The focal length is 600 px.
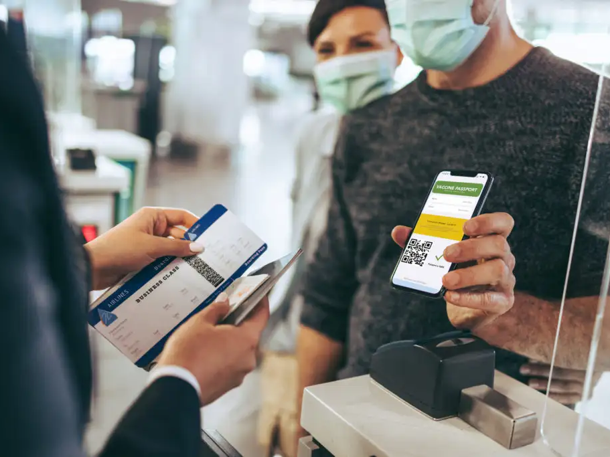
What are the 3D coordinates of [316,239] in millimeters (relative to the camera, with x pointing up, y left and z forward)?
(-37, -37, 1948)

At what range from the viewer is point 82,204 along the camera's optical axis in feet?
7.46

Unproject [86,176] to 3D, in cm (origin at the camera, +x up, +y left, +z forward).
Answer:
(20, 82, 227)

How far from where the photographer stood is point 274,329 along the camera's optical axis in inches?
93.6

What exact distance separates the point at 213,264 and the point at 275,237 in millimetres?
3588

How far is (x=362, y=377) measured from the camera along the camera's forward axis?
2.81 ft

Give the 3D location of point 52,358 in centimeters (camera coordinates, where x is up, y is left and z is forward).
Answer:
(-9, 17, 41)

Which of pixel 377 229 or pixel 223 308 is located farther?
pixel 377 229

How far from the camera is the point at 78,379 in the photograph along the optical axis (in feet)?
1.60

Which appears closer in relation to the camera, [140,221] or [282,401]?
[140,221]

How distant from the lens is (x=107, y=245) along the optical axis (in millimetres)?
809

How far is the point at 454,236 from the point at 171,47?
984 centimetres

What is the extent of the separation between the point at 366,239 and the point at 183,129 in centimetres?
767

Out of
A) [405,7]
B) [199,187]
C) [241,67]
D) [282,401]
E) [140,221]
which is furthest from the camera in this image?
[241,67]

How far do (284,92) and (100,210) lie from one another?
14625 mm

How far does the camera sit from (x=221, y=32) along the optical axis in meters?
7.76

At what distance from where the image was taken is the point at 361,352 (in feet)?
3.62

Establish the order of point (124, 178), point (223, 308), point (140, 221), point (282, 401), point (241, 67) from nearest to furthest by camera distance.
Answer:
point (223, 308) < point (140, 221) < point (282, 401) < point (124, 178) < point (241, 67)

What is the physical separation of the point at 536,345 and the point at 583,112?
0.35 metres

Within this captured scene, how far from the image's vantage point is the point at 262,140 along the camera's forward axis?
10802 millimetres

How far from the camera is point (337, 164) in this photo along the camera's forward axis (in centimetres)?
124

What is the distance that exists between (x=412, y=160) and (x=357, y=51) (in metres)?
0.50
